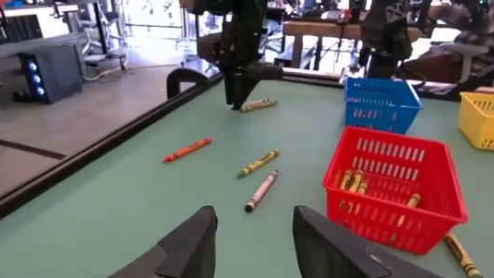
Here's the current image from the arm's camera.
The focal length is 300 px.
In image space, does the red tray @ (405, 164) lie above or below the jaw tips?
above
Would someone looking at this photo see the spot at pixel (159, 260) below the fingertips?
yes
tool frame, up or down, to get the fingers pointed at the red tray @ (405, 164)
down
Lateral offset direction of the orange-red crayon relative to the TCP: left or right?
left
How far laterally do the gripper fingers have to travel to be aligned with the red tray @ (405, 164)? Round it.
0.21 m right
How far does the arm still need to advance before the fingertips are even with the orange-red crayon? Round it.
0.37 m
